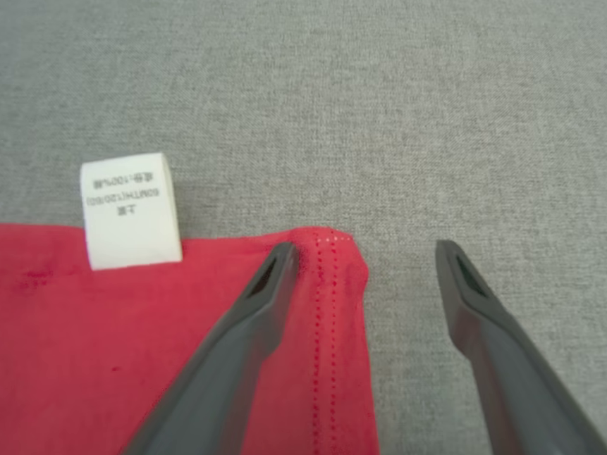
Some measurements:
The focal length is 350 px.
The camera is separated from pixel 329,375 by 0.102 m.
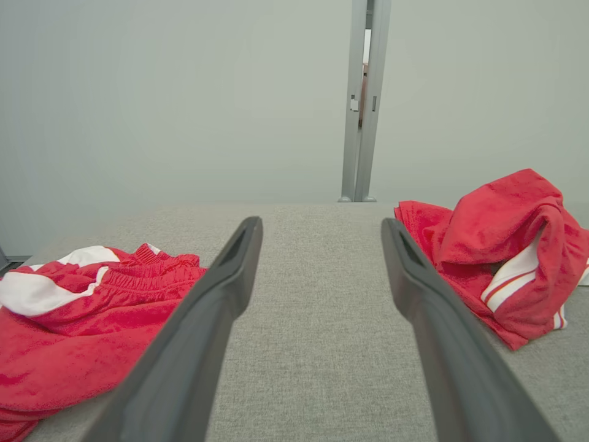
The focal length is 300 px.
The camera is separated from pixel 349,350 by 0.244 m.
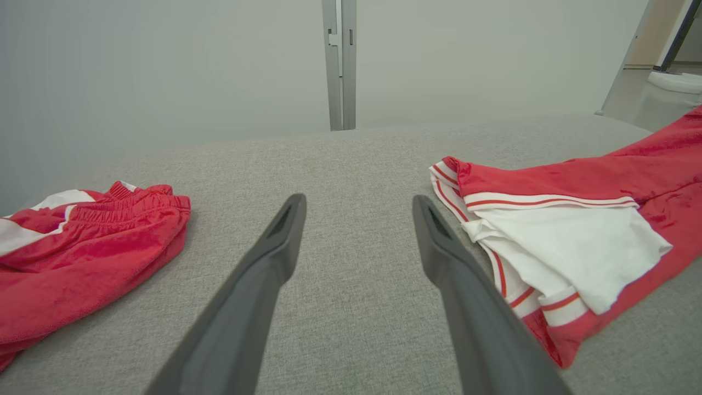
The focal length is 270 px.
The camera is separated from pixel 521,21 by 0.738 m.
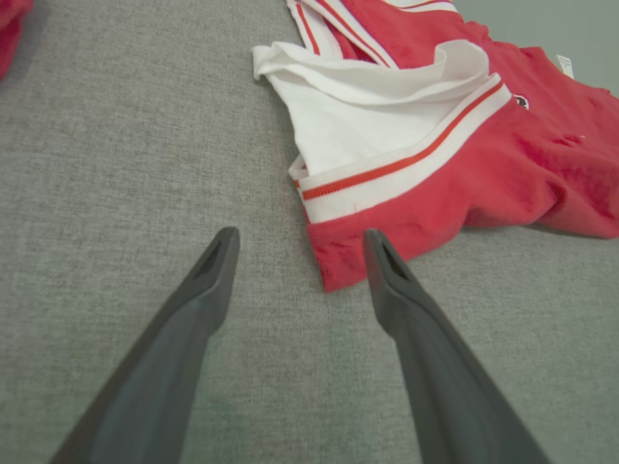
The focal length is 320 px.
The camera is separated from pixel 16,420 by 0.080 m.
